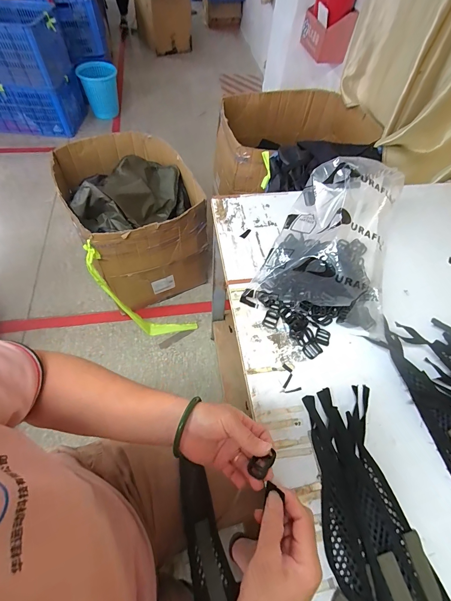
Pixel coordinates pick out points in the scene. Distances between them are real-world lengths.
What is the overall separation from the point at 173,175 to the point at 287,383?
41.34 inches

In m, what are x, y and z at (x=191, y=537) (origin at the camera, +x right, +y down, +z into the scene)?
(-0.050, 0.349, 0.422)

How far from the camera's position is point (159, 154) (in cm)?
127.4

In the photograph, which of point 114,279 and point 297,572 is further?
point 114,279

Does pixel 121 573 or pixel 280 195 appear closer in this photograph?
pixel 121 573

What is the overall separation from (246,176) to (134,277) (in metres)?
0.620

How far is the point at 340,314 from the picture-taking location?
0.543 meters

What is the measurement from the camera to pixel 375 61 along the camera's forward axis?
1223 mm

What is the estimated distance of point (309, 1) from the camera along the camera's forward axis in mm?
1461

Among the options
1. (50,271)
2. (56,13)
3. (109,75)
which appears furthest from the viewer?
(109,75)

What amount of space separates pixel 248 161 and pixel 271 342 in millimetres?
869

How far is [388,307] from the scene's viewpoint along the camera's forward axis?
0.570 metres

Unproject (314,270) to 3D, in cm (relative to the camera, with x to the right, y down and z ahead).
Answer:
(15.1, -5.1, 49.0)

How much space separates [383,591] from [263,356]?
322 mm

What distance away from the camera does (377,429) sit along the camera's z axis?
1.481 feet

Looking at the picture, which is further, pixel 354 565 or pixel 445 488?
pixel 445 488

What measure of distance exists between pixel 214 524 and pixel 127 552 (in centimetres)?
14.2

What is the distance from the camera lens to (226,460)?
1.177ft

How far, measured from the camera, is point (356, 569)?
35.7cm

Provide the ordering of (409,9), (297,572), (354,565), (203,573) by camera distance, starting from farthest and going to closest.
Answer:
(409,9) > (203,573) > (354,565) > (297,572)

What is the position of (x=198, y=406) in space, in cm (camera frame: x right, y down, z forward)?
(-3.4, 13.2, 35.6)

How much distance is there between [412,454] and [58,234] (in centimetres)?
179.8

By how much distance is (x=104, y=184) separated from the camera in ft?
3.432
